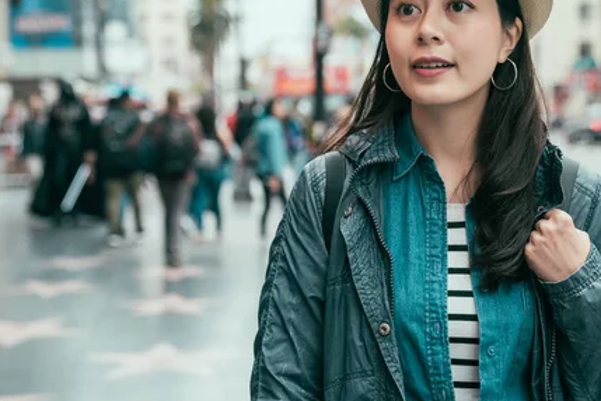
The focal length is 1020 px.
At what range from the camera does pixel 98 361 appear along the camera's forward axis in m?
7.22

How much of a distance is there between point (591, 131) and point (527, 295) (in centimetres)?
4706

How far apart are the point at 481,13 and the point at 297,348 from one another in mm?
773

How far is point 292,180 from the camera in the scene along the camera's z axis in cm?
1954

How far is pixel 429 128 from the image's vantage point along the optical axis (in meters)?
2.17

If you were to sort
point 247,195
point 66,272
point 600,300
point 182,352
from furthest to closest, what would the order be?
point 247,195 > point 66,272 > point 182,352 > point 600,300

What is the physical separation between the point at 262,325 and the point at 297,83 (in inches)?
1783

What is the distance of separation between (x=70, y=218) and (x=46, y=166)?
0.92m

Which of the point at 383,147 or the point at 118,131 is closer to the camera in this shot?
the point at 383,147

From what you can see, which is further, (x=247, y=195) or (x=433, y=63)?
(x=247, y=195)

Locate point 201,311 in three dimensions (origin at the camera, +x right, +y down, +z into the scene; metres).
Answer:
(-0.86, 0.96, 8.86)

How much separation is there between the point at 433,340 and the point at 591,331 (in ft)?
1.03

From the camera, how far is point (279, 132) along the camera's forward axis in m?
13.8

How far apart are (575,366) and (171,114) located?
9.99 m

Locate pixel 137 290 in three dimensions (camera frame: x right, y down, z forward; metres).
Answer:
(-1.57, 0.87, 9.93)

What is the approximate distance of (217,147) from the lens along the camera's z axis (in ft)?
44.7

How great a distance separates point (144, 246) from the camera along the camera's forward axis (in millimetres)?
13349

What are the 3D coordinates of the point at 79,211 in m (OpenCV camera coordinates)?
(-3.49, 0.16, 16.14)

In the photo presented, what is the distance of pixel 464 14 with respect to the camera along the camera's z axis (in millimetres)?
2046

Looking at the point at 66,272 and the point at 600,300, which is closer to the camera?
the point at 600,300

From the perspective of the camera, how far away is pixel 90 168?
15305 millimetres

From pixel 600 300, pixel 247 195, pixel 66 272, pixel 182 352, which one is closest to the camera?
pixel 600 300

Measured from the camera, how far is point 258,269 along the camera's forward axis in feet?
36.5
